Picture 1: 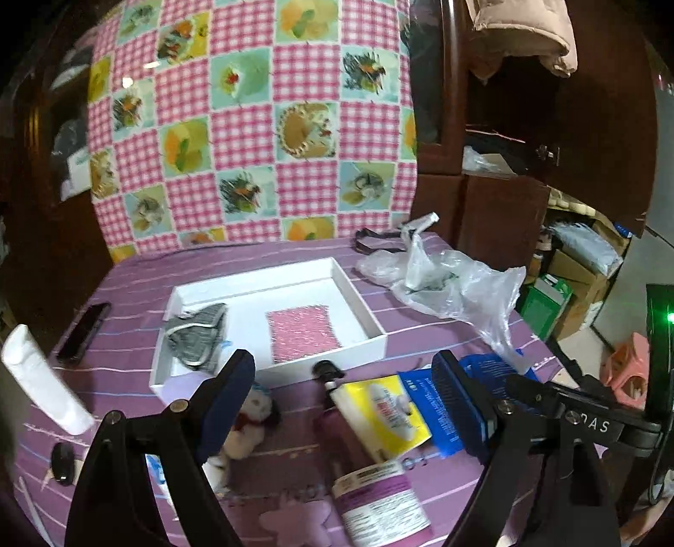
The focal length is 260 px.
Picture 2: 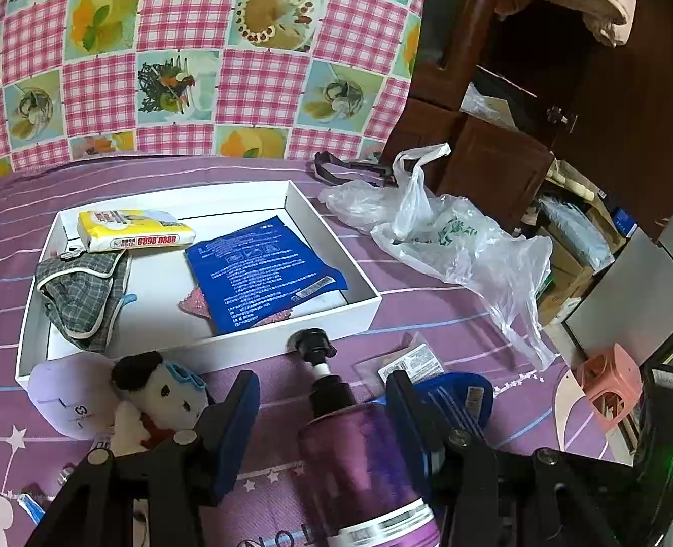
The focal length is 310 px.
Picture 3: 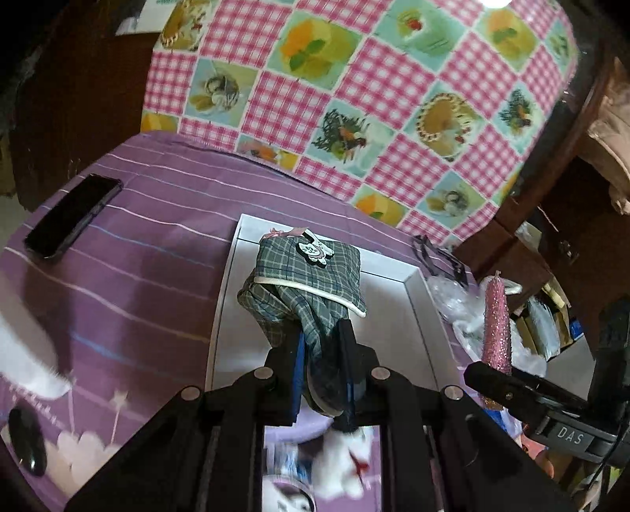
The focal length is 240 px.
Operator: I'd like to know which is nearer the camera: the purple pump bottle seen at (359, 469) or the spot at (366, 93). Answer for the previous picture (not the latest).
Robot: purple pump bottle seen at (359, 469)
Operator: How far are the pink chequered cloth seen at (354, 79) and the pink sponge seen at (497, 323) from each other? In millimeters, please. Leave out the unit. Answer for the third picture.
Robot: 367
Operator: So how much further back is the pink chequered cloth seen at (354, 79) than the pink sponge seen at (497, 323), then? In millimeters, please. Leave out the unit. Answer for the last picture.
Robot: 155
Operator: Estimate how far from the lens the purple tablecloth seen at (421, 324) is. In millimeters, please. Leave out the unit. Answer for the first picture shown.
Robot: 339
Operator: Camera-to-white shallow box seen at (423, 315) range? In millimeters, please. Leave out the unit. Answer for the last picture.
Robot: 310
